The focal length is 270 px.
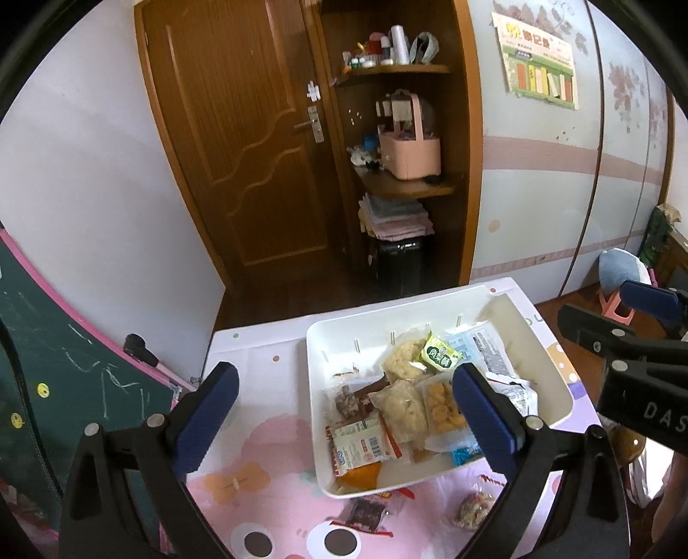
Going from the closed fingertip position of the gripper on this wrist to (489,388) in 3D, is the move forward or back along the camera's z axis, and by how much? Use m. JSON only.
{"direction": "back", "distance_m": 0.047}

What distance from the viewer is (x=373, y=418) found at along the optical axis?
30.7 cm

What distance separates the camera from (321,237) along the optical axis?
1.524 meters

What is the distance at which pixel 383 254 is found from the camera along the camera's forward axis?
1.162 m

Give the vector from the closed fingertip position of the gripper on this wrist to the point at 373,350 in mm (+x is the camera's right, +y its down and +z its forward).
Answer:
(51, 61, 296)

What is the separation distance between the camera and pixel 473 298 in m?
0.391

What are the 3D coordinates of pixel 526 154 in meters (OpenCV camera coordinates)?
(0.636, -0.474, 0.657)

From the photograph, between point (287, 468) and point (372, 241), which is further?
point (372, 241)

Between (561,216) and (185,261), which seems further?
(185,261)

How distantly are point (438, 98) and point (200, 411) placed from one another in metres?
0.974

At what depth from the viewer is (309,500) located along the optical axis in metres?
0.265

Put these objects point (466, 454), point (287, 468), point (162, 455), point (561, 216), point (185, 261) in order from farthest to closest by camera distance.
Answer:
1. point (185, 261)
2. point (561, 216)
3. point (287, 468)
4. point (466, 454)
5. point (162, 455)

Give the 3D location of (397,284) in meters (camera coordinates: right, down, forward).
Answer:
(0.271, -0.038, 1.269)

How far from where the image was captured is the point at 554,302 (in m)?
1.192

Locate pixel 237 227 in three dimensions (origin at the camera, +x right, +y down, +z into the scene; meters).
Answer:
(-0.605, -0.373, 1.415)

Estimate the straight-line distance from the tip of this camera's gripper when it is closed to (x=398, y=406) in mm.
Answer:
215

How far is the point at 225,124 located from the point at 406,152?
35.55 inches

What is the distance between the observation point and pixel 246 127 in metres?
1.056

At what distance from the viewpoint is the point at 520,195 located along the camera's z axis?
0.765 meters

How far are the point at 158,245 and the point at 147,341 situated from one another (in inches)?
17.51

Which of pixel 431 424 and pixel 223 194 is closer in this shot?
pixel 431 424

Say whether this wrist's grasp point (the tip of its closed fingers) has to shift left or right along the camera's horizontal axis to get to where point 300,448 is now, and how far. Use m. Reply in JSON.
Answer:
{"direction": "left", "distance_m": 0.059}

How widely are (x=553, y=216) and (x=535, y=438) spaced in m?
1.203

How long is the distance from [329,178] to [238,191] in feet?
1.632

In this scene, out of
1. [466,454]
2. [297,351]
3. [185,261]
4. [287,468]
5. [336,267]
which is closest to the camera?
[466,454]

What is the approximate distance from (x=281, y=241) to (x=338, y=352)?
121.0 centimetres

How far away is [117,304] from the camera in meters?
0.681
